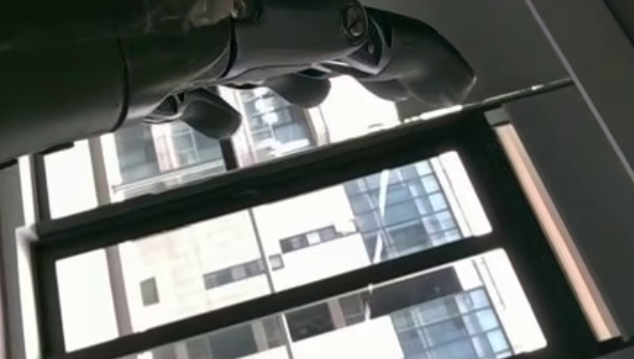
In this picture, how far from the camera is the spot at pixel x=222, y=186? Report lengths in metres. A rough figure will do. 2.9 metres from the camera.
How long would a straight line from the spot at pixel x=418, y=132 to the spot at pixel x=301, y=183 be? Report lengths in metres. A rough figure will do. Best guess: 0.6 metres.
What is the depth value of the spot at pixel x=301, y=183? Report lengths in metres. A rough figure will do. That's 2.9 metres.
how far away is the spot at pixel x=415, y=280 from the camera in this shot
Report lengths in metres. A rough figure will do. 2.7 metres.
